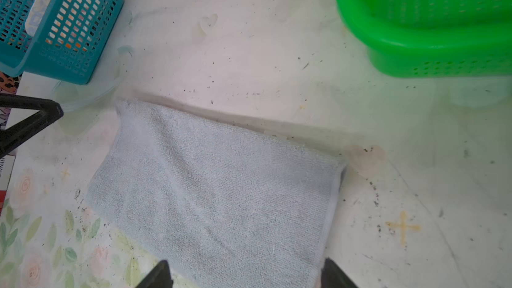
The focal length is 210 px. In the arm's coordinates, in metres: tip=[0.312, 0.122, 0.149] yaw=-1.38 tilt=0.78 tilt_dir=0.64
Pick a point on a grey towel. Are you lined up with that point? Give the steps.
Grey towel: at (223, 198)
Going straight down, the gripper lands at: (295, 231)
Error right in the picture ≈ -0.087 m
Error up in the picture ≈ 0.034 m
Picture right, in the arm's axes = (cos(yaw), sin(yaw)) = (cos(-1.38), sin(-1.38)) = (0.190, -0.982)
Picture up, in the arm's axes = (-sin(yaw), cos(yaw)) = (0.982, 0.190)
Move = error right * picture right + error up * picture up = -0.087 * (0.190, -0.982) + 0.034 * (0.982, 0.190) = (0.017, 0.092) m
Goal = tip + move = (0.312, 0.122) + (0.017, 0.092) = (0.329, 0.214) m
Length of the move = sqrt(0.017^2 + 0.092^2) = 0.094 m
Lined up (within 0.02 m)? 0.094 >= 0.02, so no
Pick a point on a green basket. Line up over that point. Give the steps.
Green basket: at (442, 16)
Going straight down, the gripper lands at: (295, 231)
Error right in the picture ≈ 0.157 m
Error up in the picture ≈ 0.198 m
Picture right, in the arm's axes = (cos(yaw), sin(yaw)) = (cos(-1.38), sin(-1.38)) = (0.190, -0.982)
Picture up, in the arm's axes = (-sin(yaw), cos(yaw)) = (0.982, 0.190)
Move = error right * picture right + error up * picture up = 0.157 * (0.190, -0.982) + 0.198 * (0.982, 0.190) = (0.224, -0.117) m
Goal = tip + move = (0.312, 0.122) + (0.224, -0.117) = (0.536, 0.005) m
Length of the move = sqrt(0.224^2 + (-0.117)^2) = 0.253 m
Already lined up (within 0.02 m)? 0.253 >= 0.02, so no
